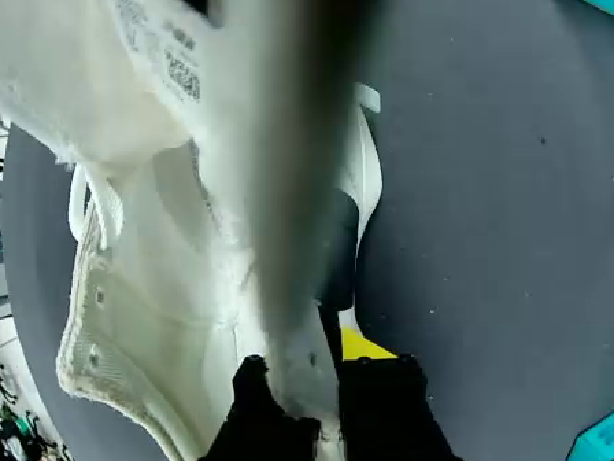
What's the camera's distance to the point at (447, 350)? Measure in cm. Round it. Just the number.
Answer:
14
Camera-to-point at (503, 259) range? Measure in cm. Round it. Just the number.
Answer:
14
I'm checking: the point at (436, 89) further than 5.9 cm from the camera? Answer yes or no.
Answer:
yes
